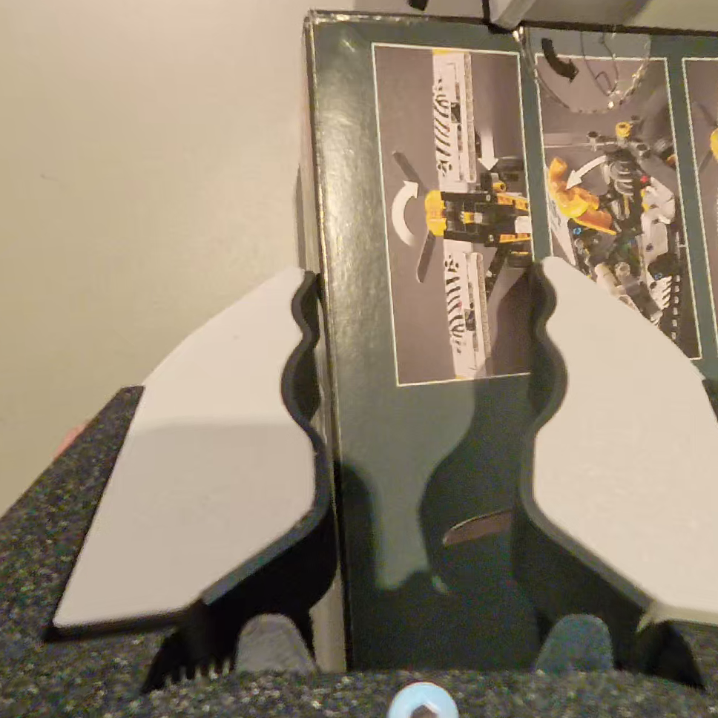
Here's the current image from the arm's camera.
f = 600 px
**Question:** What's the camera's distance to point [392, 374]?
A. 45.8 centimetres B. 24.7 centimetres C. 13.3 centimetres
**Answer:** C

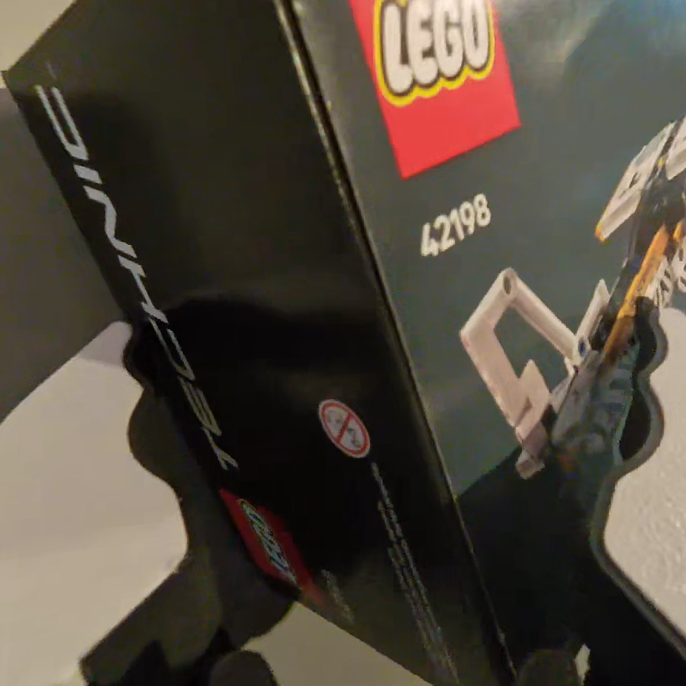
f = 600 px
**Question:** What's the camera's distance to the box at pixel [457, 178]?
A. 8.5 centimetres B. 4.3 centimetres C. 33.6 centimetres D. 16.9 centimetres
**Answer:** A

